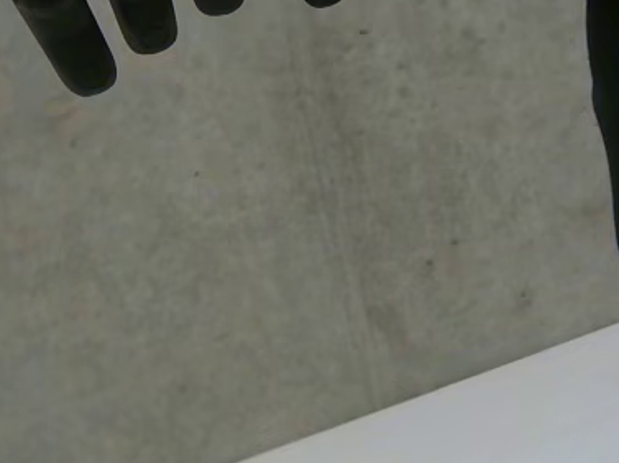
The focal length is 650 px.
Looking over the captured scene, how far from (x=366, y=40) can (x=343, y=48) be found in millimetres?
28

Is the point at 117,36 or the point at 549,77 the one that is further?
the point at 549,77

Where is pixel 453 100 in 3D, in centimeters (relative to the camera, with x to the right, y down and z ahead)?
(16.8, -15.2, 74.0)

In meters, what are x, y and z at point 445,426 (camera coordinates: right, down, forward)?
(0.147, 0.209, 0.690)

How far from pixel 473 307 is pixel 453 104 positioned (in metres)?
0.24

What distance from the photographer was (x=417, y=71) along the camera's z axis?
2.377ft

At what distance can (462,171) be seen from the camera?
75.3 cm

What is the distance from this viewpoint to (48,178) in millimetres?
637

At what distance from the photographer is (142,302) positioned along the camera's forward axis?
674mm

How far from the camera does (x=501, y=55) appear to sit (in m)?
0.75

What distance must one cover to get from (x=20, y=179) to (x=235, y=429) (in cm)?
34.4

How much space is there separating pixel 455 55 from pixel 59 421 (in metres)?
0.58

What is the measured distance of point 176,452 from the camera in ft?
2.30

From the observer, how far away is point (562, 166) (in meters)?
0.79

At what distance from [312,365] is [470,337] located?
0.20 meters

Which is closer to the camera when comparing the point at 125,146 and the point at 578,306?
the point at 125,146

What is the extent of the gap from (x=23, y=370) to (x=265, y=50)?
407 millimetres

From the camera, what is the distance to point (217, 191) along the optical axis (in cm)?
68.1

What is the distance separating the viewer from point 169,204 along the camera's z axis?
0.67m

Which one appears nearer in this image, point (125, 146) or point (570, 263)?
point (125, 146)

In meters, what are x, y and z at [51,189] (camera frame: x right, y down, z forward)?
(-0.252, -0.041, 0.639)
